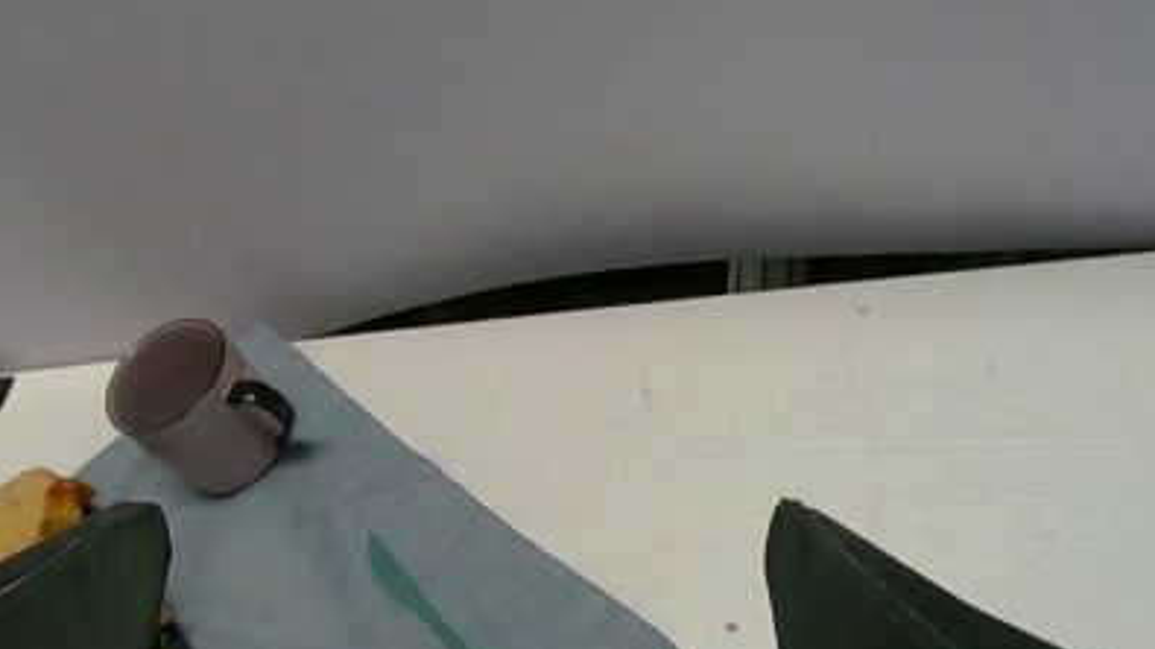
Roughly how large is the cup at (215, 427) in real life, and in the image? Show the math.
Physical span ~ 11.7 cm
Endpoints: (135, 347), (261, 473)
Apparent span = sqrt((261 - 135)**2 + (473 - 347)**2) = 178 px
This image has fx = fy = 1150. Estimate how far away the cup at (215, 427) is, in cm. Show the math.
Depth = focal length * physical span / apparent span = 1150 * 11.7 / 178 = 75.6 cm
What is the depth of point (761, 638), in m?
0.579
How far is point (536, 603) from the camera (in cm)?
63.1
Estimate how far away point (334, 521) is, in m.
0.711
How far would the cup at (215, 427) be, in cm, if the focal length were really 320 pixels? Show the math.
Depth = focal length * physical span / apparent span = 320 * 11.7 / 178 = 21.0 cm
